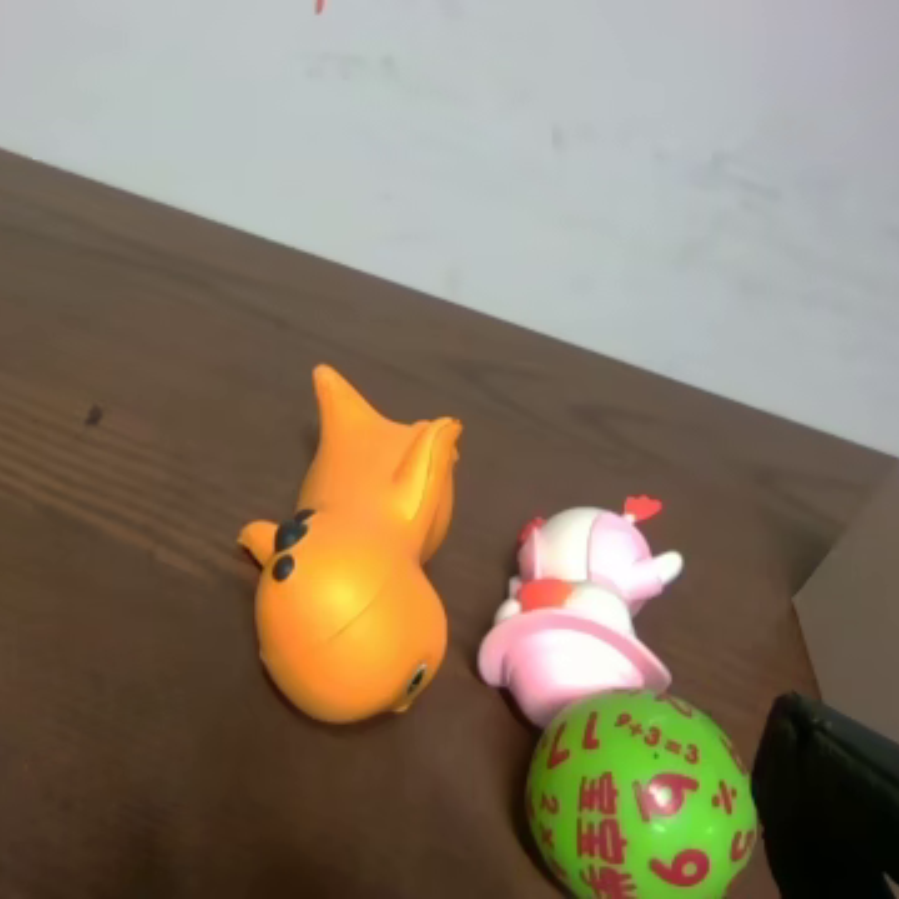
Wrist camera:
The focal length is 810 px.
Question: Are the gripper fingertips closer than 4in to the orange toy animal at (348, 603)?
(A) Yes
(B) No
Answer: (B) No

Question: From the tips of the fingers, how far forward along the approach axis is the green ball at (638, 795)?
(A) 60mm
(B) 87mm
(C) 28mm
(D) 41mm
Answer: (B) 87mm

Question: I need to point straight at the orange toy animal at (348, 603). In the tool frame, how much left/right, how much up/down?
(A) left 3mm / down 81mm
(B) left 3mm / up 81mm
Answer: (A) left 3mm / down 81mm

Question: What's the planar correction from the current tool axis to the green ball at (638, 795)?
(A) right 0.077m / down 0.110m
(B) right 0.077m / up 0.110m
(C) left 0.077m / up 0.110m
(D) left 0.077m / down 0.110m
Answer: (A) right 0.077m / down 0.110m

